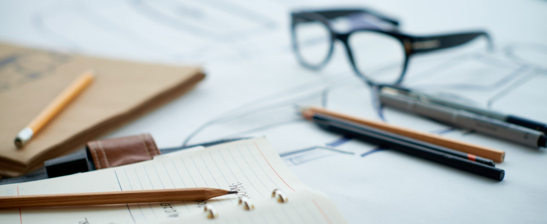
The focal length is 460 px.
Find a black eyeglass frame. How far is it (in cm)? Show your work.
Location: (403, 39)
Endpoints: (292, 32), (492, 47)
Size in the image = √((492 − 292)² + (47 − 32)²) = 201 px
True size ≈ 19.1 cm
Depth = focal length × true size ÷ size in the image = 460 × 19.1 ÷ 201 = 43.7 cm
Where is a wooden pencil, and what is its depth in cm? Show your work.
Location: (412, 134)
Endpoints: (300, 108), (504, 156)
Size in the image = √((504 − 300)² + (156 − 108)²) = 210 px
True size ≈ 13.9 cm
Depth = focal length × true size ÷ size in the image = 460 × 13.9 ÷ 210 = 30.4 cm
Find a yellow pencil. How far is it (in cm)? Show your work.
Location: (54, 108)
Endpoints: (15, 144), (93, 70)
Size in the image = √((93 − 15)² + (144 − 70)²) = 108 px
True size ≈ 8.4 cm
Depth = focal length × true size ÷ size in the image = 460 × 8.4 ÷ 108 = 35.8 cm
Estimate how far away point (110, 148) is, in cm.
29.6
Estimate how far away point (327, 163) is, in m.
0.309
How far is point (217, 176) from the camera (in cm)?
27.5
